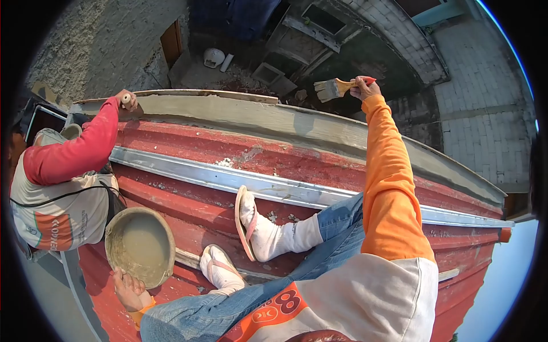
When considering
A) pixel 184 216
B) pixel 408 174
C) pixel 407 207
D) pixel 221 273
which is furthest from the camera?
pixel 184 216

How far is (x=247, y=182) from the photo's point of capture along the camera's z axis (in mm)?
529

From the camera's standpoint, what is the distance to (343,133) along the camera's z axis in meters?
0.545

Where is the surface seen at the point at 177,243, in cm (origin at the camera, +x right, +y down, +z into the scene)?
(-38.5, 26.5, 56.5)

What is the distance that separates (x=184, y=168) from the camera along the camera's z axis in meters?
0.525

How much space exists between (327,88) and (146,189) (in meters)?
0.760

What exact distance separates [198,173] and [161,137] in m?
0.237

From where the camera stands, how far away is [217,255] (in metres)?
0.500

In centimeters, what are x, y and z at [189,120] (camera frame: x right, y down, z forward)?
(-32.5, -20.7, 57.5)

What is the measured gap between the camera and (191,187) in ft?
1.862

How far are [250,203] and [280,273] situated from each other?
0.975ft

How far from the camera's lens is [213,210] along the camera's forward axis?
21.71 inches

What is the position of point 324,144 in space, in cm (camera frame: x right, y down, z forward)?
(16.1, -10.3, 56.3)

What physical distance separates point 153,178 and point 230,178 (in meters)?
0.347

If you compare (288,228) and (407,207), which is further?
(288,228)

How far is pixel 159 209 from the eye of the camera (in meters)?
0.555

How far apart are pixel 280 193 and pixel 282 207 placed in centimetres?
6.4

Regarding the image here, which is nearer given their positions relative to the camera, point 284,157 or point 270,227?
point 270,227

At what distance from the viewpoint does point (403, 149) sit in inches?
11.69

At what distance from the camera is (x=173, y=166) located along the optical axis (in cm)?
52.4

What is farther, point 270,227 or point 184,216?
point 184,216

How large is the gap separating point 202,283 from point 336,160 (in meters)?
0.662

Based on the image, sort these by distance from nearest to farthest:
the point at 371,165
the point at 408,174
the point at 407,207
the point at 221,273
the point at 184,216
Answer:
the point at 407,207, the point at 408,174, the point at 371,165, the point at 221,273, the point at 184,216
